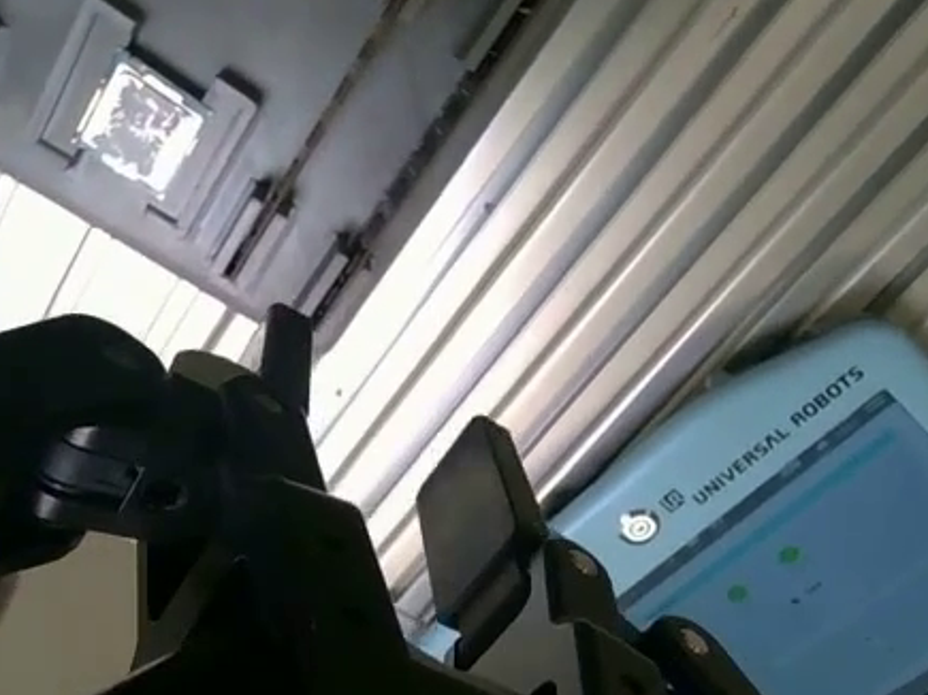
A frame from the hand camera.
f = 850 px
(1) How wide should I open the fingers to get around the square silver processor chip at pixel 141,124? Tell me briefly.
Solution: About 3.7 cm.
